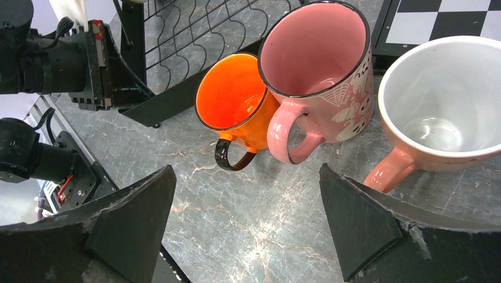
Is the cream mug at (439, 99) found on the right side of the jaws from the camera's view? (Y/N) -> Y
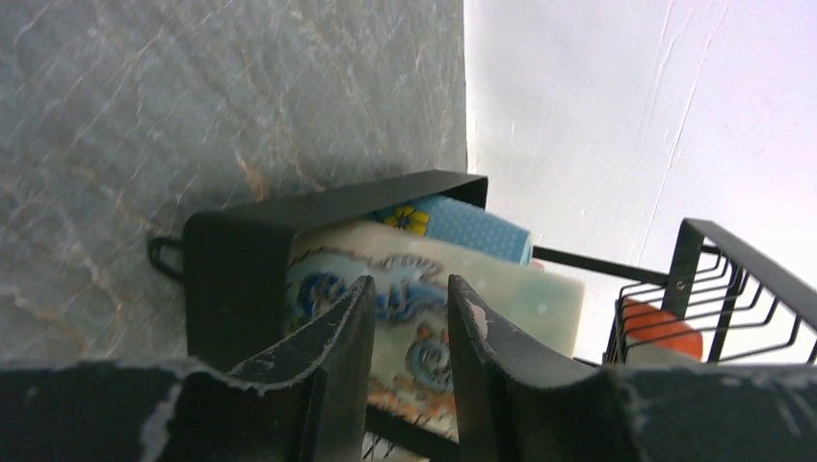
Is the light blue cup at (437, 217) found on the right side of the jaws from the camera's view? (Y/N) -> Y
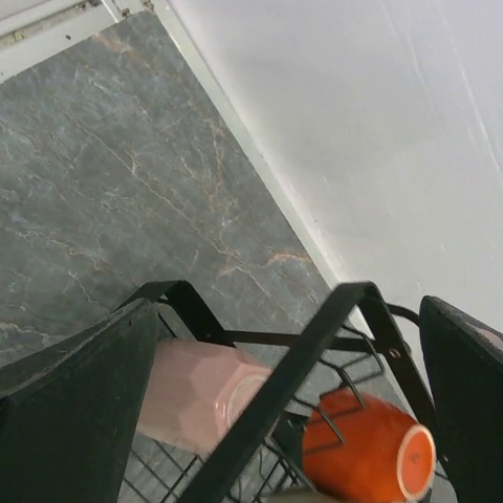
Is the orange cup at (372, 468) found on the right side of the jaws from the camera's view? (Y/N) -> Y
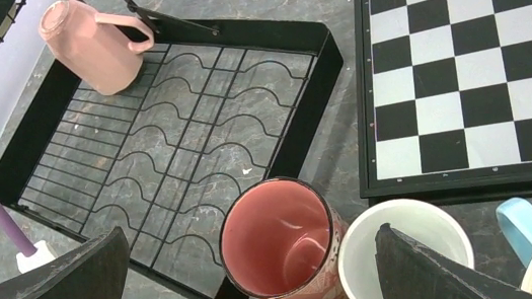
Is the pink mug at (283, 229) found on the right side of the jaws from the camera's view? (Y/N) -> Y
